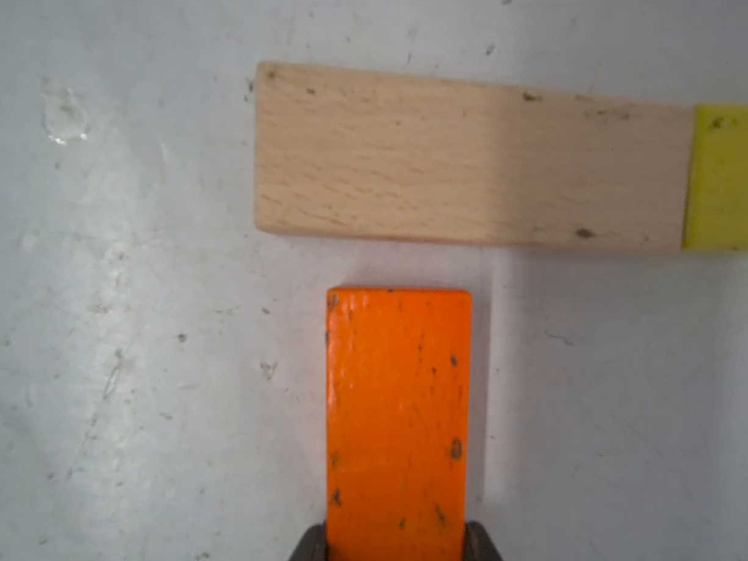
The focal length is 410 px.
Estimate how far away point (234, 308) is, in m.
0.090
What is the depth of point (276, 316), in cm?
9.1
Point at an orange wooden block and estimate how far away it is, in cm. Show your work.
Location: (399, 334)
Opposite edges: (327, 483), (465, 483)
Span in pixels = 465 − 327 = 138 px
Physical span ≈ 2.7 cm
Depth = focal length × physical span ÷ span in pixels = 410 × 2.7 ÷ 138 = 8.0 cm
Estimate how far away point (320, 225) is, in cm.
7.8
